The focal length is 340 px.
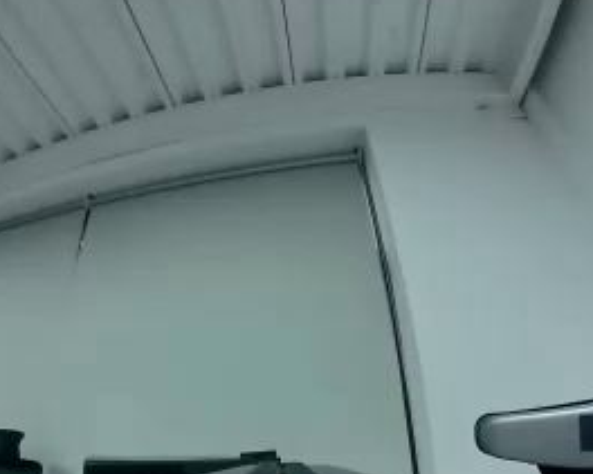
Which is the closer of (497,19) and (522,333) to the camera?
(522,333)

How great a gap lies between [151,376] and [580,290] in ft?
6.683

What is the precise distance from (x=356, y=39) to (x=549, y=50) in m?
1.102

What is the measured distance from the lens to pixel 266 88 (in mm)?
1980

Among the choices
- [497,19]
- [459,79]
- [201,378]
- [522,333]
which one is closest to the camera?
[522,333]

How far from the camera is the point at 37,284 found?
1779 millimetres

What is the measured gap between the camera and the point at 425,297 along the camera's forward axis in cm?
133.5

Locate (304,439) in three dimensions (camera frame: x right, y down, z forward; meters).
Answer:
(0.041, 0.837, 1.255)

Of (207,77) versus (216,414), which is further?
(207,77)

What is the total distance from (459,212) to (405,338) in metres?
0.647

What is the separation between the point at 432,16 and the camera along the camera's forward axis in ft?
5.417

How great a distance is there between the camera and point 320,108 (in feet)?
6.162

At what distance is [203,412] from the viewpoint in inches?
52.52

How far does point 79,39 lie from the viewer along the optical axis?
1519 millimetres

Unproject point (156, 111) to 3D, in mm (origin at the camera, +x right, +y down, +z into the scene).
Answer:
(-855, -802, 2004)

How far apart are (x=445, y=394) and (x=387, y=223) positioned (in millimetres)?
812

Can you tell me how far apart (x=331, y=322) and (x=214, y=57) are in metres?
1.524

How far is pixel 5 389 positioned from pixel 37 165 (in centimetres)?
146.4

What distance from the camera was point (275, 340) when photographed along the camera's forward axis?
149.3 cm

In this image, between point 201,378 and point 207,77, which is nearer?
point 201,378

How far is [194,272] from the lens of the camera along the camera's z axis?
1.711 m

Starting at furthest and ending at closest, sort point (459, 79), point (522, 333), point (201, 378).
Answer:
point (459, 79) → point (201, 378) → point (522, 333)

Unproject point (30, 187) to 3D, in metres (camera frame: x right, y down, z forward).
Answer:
(-1.736, -0.386, 1.905)
